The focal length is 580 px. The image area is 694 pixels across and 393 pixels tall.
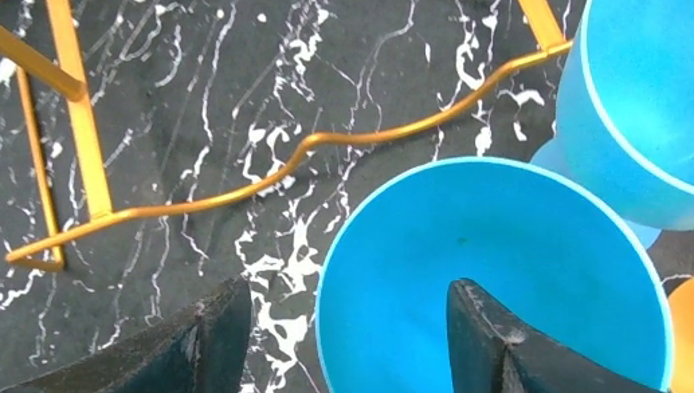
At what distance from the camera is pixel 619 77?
8.58 inches

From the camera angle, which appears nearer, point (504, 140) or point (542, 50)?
point (542, 50)

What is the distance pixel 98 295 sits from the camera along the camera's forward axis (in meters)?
0.33

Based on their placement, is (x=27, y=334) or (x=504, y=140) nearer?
(x=504, y=140)

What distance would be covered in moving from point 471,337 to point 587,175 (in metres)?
0.09

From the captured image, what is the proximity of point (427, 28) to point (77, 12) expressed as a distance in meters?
0.22

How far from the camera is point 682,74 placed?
0.21 m

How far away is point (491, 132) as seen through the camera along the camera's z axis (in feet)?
1.03

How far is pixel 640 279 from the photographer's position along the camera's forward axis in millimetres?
151

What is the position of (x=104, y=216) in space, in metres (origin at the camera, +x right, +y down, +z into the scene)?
(-0.118, 0.010, 0.288)

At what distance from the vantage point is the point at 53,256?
34.0 cm

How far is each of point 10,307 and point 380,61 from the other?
255 millimetres

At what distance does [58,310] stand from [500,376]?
0.31 m

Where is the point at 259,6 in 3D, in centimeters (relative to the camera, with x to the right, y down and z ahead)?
(-5.2, -11.4, 35.8)

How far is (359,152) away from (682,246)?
17.5cm

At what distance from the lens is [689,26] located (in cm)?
19.5

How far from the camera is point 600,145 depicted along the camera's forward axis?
151 mm

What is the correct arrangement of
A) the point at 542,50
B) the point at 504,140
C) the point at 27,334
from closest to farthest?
1. the point at 542,50
2. the point at 504,140
3. the point at 27,334

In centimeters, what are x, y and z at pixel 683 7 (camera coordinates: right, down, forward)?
(11.2, -6.3, 18.9)

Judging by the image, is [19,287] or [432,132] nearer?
[432,132]

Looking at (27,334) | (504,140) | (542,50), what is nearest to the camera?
(542,50)

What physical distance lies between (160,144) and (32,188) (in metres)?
0.08

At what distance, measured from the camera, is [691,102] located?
215 mm
